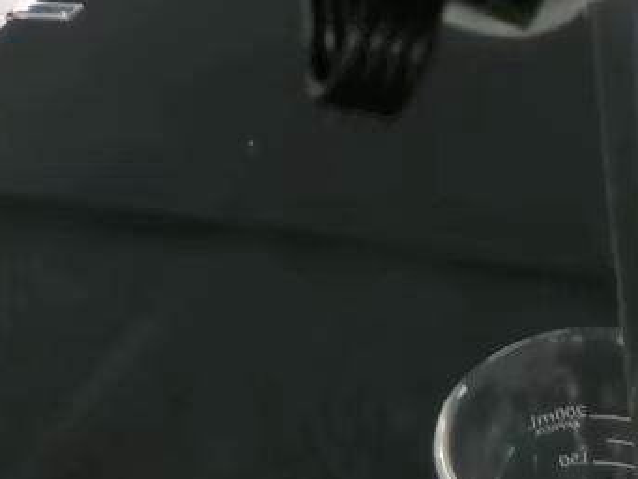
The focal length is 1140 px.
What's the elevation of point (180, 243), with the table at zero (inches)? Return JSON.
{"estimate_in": 0.0}

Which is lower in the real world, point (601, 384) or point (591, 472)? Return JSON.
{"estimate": "point (591, 472)"}

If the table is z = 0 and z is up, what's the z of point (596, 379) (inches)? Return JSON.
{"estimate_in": 3.3}

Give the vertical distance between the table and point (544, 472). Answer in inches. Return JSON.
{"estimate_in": 2.3}

